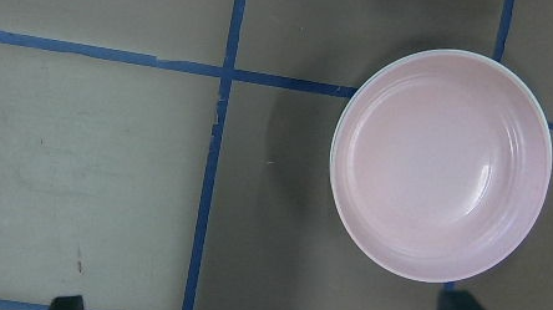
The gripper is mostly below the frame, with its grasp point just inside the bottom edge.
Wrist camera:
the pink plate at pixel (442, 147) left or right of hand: right
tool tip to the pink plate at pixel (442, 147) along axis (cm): 37.0
